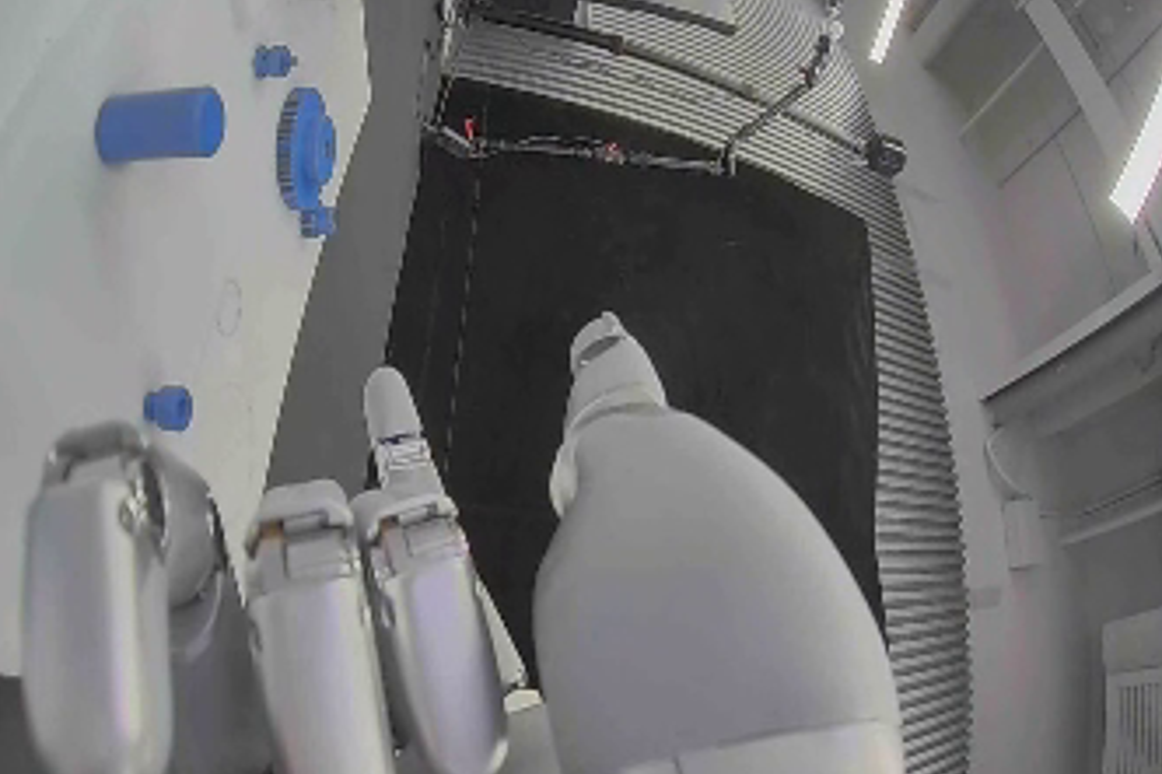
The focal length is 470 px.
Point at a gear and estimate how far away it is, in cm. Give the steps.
Position in the image: (309, 155)
Edge pixels: (308, 89), (308, 236)
Size in the image = 236 - 89 = 147 px
Physical size: about 7.5 cm
Distance from the camera = focal length * physical size / size in the image = 470 * 7.5 / 147 = 24.0 cm
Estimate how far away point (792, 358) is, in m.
1.12
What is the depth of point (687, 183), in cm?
113.3
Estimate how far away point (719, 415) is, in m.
1.02
